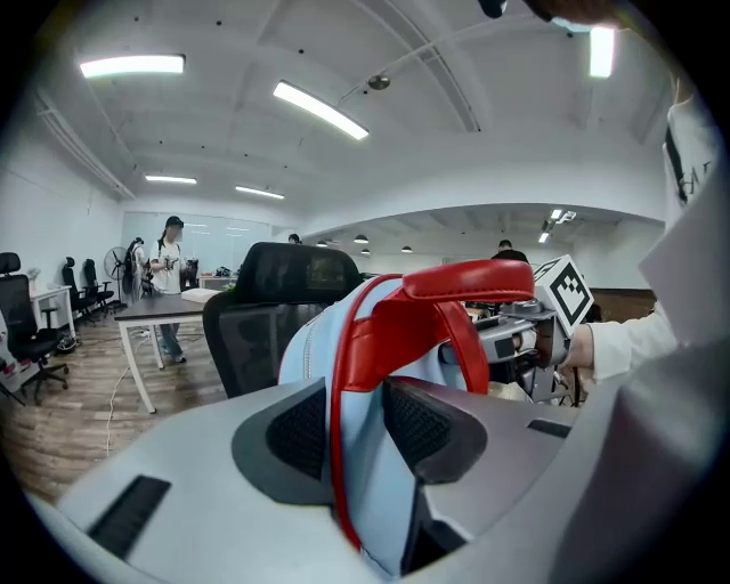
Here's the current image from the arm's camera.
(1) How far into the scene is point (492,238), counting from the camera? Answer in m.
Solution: Roughly 5.383 m
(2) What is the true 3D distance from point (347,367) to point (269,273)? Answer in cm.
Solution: Roughly 41.3 cm
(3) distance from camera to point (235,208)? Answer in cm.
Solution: Roughly 390.0 cm
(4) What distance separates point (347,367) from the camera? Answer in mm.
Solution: Roughly 95 mm
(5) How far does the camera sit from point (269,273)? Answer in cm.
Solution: Roughly 41.9 cm
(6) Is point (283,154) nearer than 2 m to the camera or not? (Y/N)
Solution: N
